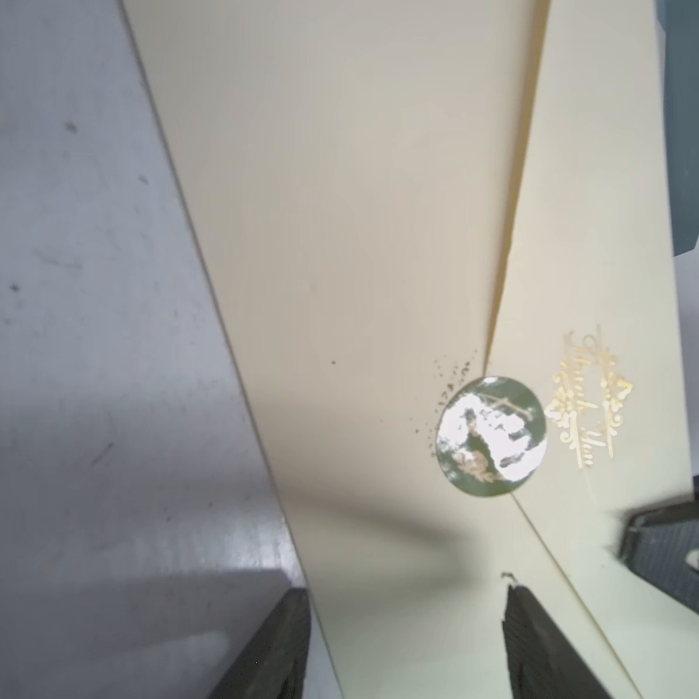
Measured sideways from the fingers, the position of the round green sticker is 2.7 centimetres to the right.
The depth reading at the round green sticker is 10.4 centimetres.
